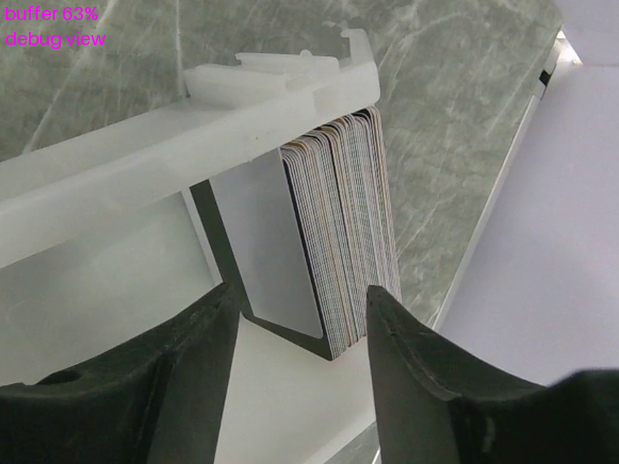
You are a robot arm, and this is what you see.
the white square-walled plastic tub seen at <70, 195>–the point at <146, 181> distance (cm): 1.4
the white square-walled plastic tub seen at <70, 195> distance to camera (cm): 8.5
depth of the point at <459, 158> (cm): 27.1
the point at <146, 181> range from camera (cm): 9.1
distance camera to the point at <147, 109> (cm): 16.3
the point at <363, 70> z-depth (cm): 11.0
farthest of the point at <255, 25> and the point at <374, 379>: point at <255, 25>
